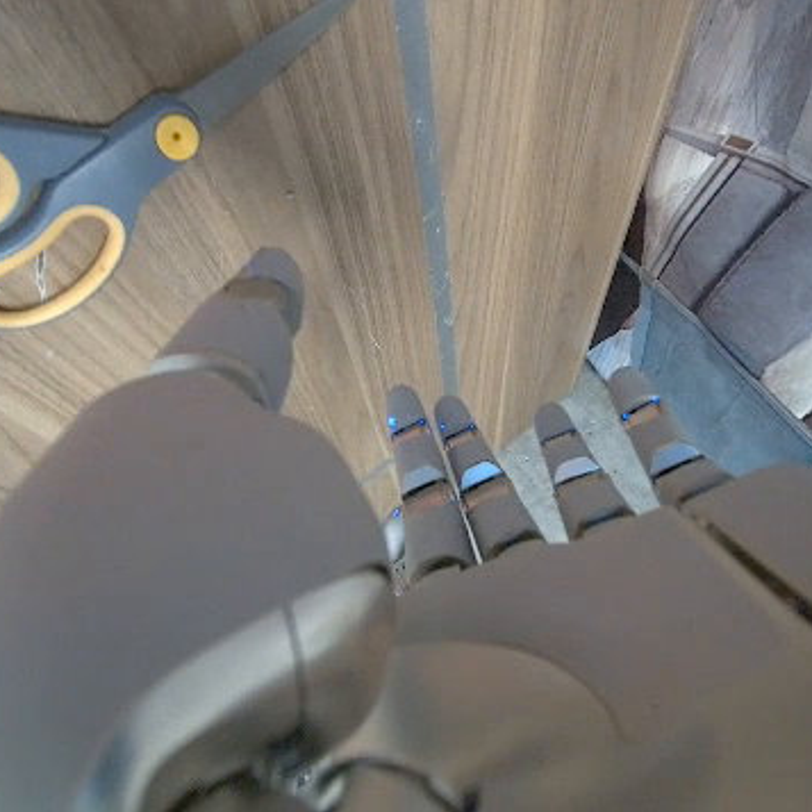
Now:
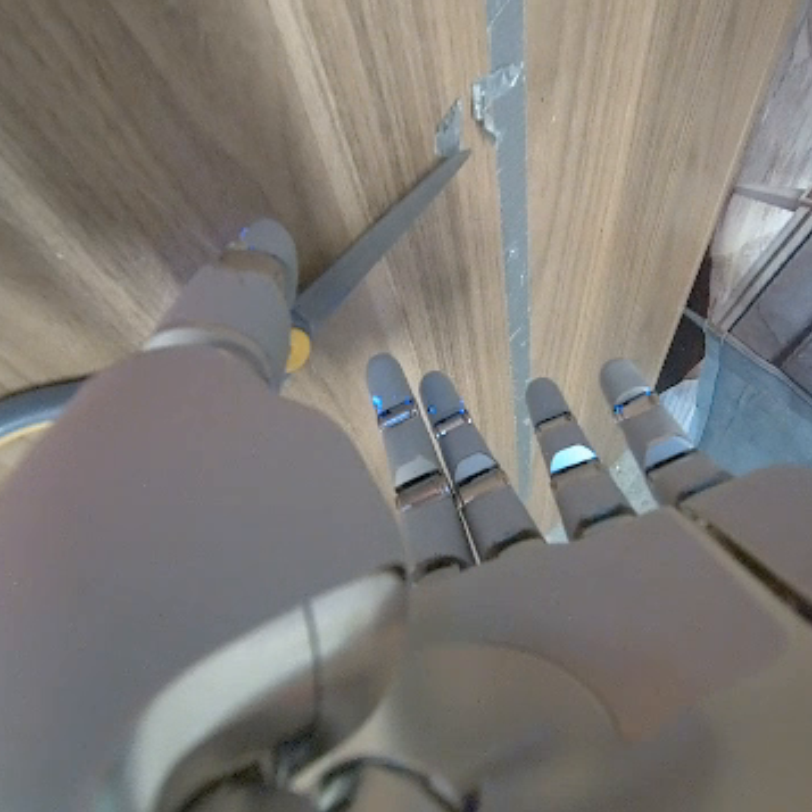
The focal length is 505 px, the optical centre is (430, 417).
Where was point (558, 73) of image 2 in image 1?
out of view
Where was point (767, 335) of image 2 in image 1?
[687, 281]
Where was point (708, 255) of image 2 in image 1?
[642, 198]
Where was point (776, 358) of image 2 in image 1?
[694, 304]
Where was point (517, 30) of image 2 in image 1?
out of view
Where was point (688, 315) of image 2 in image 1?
[624, 260]
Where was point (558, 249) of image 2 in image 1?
[469, 135]
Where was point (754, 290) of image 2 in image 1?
[678, 233]
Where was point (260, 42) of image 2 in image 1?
out of view
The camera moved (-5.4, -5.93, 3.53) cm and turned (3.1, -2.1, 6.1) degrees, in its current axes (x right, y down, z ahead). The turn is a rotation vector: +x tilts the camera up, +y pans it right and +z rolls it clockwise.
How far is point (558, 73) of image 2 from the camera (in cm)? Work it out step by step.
In image 1: out of view, so can't triangulate
Depth: about 21.1 cm
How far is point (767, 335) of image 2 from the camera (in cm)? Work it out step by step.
In image 1: (687, 281)
Lens distortion: small, but non-square pixels can throw off triangulation
Depth: about 50.7 cm
